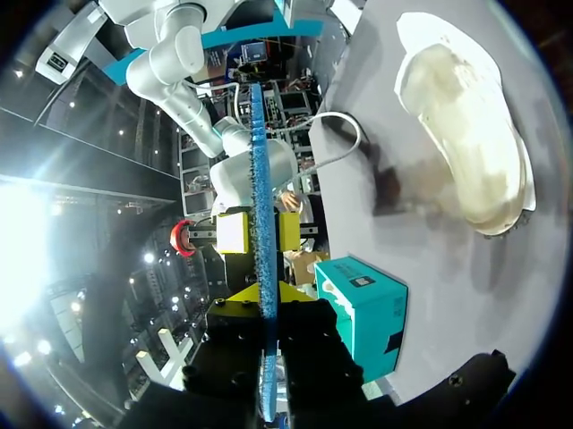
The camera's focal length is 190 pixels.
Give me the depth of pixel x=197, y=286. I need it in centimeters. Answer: About 614.4cm
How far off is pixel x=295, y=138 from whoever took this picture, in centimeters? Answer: About 249.1cm
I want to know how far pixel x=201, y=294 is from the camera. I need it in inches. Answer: About 242.6in
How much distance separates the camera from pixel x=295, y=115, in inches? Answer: About 91.7in
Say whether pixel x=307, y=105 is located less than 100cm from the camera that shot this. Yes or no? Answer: No
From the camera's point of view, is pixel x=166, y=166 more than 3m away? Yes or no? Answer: Yes
